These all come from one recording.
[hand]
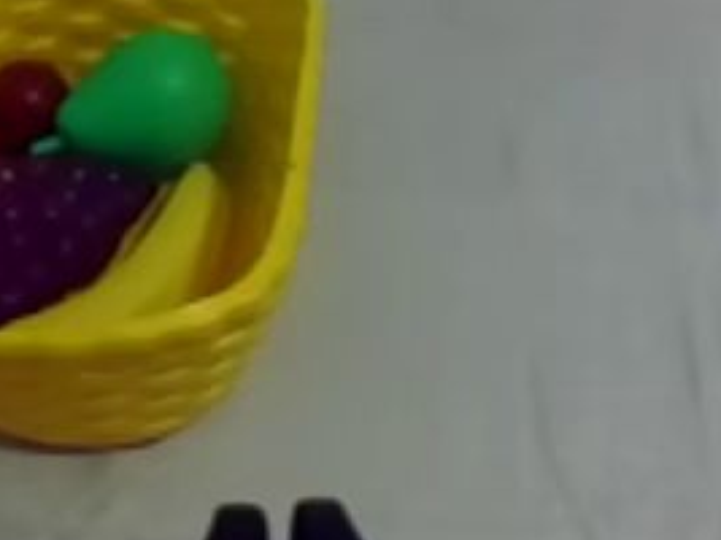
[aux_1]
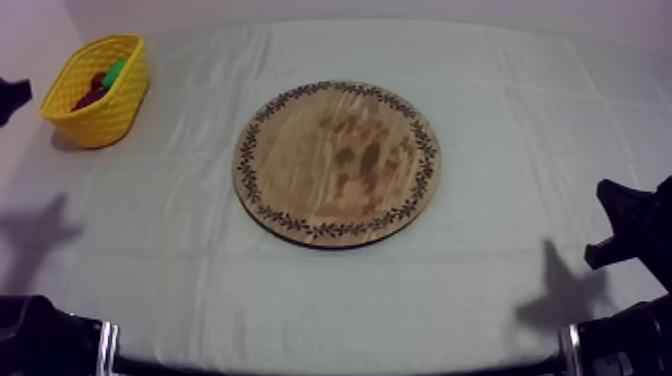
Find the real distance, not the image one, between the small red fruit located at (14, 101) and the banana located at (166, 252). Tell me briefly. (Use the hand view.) Roughly 0.118 m.
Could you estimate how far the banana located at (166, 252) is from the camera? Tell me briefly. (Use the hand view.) It's 0.420 m away.
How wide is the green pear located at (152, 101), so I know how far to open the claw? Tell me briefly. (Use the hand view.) About 0.068 m across.
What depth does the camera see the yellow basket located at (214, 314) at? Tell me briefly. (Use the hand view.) Looks like 0.348 m.
